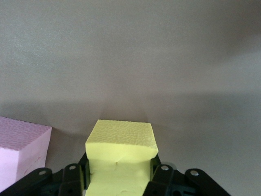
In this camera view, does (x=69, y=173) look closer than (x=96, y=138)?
Yes

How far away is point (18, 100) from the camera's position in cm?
17.2

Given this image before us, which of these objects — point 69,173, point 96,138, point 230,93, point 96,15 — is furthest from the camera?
point 230,93

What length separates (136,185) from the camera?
0.447 ft

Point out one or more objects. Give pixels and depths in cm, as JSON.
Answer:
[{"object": "yellow block", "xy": [121, 145], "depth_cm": 12.8}]

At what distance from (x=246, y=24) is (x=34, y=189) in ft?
0.796

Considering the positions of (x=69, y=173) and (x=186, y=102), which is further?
(x=186, y=102)

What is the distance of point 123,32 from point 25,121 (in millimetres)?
146

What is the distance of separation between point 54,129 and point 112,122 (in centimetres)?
6.8

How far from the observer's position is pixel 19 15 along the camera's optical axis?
159mm

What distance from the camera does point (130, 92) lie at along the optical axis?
0.177 m

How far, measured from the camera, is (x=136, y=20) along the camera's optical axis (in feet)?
0.542

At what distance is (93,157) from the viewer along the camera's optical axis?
12.9 centimetres

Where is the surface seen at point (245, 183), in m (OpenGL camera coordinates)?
(0.146, -0.108, -0.202)

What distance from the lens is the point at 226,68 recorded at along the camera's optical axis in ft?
0.585

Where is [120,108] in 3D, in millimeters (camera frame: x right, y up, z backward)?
(-13, -9, -179)

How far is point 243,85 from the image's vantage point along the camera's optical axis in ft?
0.598

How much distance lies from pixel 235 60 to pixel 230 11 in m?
0.053
